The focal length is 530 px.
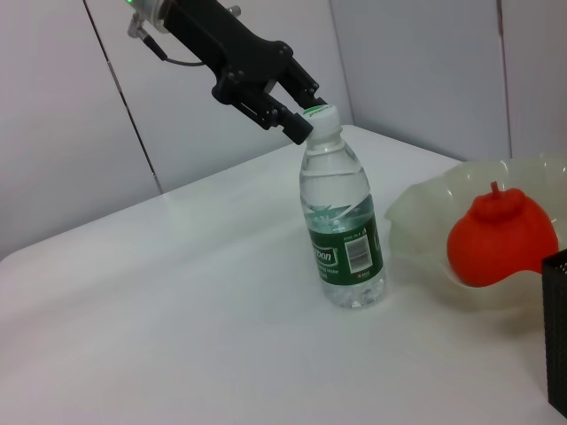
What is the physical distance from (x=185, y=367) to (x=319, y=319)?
0.124 meters

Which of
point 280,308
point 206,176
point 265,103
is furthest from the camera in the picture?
point 206,176

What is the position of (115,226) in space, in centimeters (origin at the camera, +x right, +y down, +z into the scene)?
(-25.7, 1.9, 79.6)

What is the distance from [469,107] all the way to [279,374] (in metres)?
0.400

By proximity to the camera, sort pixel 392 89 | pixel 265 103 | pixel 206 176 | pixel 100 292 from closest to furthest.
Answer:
pixel 265 103 → pixel 100 292 → pixel 392 89 → pixel 206 176

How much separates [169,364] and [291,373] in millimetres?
119

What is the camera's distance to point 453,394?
37.2cm

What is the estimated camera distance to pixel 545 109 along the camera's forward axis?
1.752 feet

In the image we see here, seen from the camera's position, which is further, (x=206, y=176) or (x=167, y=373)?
(x=206, y=176)

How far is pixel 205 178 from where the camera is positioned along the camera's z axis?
88.8cm

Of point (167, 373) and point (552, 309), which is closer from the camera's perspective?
point (552, 309)

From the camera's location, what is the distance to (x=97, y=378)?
19.08 inches

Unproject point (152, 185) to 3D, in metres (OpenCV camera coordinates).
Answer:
(-0.224, -0.046, 0.879)

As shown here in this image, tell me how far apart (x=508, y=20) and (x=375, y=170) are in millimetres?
268

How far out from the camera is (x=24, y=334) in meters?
0.586

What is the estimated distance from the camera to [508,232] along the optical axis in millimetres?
429

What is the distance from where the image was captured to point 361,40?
32.53 inches

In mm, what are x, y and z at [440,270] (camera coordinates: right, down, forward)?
(121, 46, 432)

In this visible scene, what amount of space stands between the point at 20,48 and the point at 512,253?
677mm

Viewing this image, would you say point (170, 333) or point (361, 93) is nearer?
point (170, 333)

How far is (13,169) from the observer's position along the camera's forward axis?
0.787 metres

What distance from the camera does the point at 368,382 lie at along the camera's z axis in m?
0.400

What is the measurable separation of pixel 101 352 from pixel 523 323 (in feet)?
1.237
